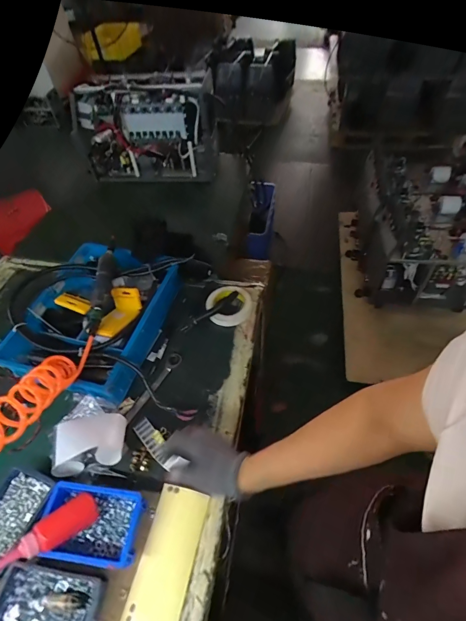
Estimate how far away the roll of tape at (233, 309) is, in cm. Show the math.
Edge pixels: (205, 306), (252, 306)
Physical size ≈ 11.5 cm
Size in the image = 252 - 205 = 47 px
Focal length ≈ 330 px
Depth = focal length · physical size / size in the image = 330 · 11.5 / 47 = 80.7 cm
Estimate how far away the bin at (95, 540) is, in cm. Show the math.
Edge pixels: (41, 516), (137, 530)
Physical size ≈ 15.3 cm
Size in the image = √((137 - 41)² + (530 - 516)²) = 97 px
Depth = focal length · physical size / size in the image = 330 · 15.3 / 97 = 52.1 cm
